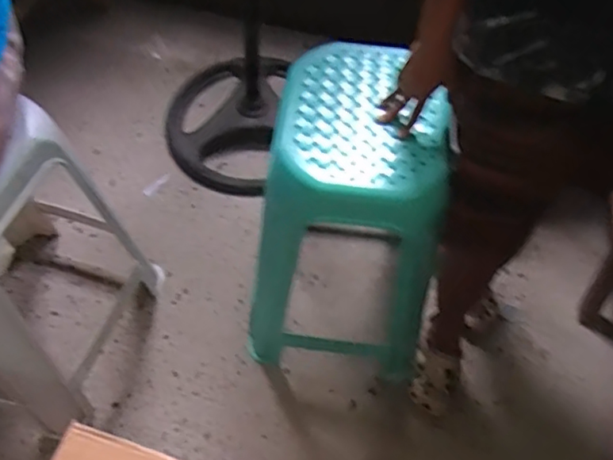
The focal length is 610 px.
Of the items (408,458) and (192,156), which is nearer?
(408,458)

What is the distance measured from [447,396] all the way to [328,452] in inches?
11.76

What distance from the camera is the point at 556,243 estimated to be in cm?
170.5

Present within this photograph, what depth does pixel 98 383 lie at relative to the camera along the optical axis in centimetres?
139.0

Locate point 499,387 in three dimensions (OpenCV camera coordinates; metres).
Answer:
(0.468, 0.382, 1.480)

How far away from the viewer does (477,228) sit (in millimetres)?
1042

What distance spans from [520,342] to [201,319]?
801 mm

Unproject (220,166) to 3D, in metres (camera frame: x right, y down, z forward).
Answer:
(-0.255, -0.190, 1.817)

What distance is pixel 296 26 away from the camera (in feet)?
5.666

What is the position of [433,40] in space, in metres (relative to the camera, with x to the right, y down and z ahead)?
(0.190, -0.283, 0.912)

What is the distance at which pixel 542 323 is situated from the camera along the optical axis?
5.042 feet

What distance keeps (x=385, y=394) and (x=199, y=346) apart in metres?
0.461

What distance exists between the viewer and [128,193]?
1767 mm

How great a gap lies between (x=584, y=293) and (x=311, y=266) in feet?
2.324

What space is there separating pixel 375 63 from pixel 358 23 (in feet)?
2.455

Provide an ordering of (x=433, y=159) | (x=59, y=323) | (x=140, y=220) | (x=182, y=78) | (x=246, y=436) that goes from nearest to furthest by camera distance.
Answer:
(x=433, y=159), (x=246, y=436), (x=59, y=323), (x=140, y=220), (x=182, y=78)

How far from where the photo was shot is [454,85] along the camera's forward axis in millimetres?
933

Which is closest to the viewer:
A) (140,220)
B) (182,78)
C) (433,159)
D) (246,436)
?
(433,159)

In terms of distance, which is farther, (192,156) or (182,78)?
(182,78)

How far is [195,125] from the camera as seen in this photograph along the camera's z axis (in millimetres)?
1917

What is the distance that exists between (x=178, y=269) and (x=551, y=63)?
109.8 centimetres

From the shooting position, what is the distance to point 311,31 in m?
1.763

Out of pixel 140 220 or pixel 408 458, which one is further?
pixel 140 220
